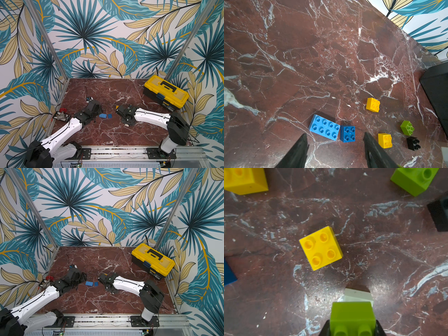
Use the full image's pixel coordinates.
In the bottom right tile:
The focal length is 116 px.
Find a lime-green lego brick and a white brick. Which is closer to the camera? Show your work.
Lime-green lego brick: pixel (352, 329), depth ~ 8.0 cm
White brick: pixel (358, 295), depth ~ 13.4 cm
Depths: 8.0 < 13.4
Closer: lime-green lego brick
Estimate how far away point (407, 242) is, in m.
0.13
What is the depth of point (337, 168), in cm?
11.9
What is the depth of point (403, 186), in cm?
11.8
